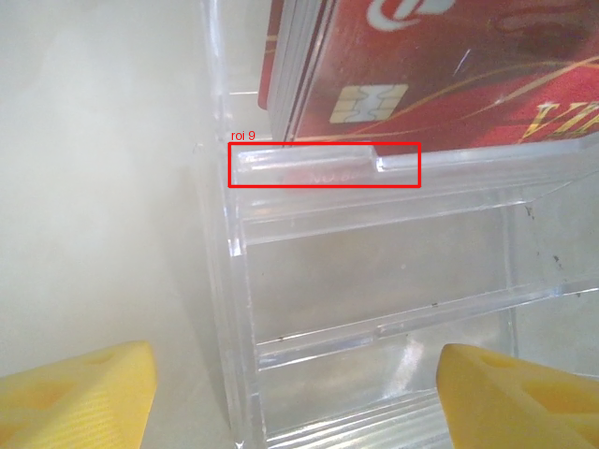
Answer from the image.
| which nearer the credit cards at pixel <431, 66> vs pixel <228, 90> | the credit cards at pixel <431, 66> |
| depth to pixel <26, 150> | 9 cm |
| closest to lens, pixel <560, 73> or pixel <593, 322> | pixel <560, 73> |
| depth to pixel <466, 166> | 7 cm |
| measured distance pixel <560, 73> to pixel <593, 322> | 14 cm |
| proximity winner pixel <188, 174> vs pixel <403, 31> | pixel <403, 31> |
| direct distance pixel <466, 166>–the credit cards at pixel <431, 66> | 3 cm |
